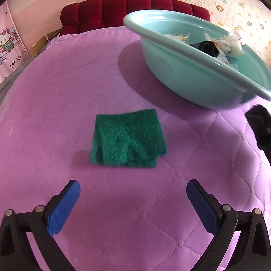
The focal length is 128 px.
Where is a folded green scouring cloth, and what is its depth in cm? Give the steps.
Location: (128, 138)
Edge pixels: (93, 136), (164, 138)
Apparent span = √((164 − 93)² + (138 − 136)²) = 71 px
Physical span ≈ 7.7 cm
Depth = focal length × physical span / apparent span = 128 × 7.7 / 71 = 13.9 cm
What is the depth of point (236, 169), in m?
0.133
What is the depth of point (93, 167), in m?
0.137
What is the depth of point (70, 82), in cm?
18.1
